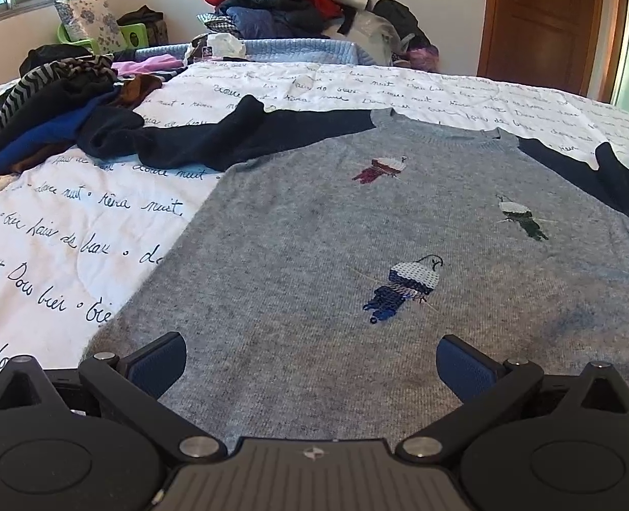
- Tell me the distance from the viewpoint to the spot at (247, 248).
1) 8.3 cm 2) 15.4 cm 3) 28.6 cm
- 3) 28.6 cm
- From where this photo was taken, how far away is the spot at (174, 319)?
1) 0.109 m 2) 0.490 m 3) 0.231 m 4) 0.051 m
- 3) 0.231 m
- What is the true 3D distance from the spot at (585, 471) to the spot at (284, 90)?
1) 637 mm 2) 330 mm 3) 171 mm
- 1) 637 mm
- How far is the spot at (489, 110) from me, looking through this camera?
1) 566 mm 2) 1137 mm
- 1) 566 mm
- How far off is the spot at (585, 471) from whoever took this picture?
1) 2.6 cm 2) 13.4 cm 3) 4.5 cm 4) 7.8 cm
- 3) 4.5 cm
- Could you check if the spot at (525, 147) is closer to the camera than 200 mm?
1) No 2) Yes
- 1) No
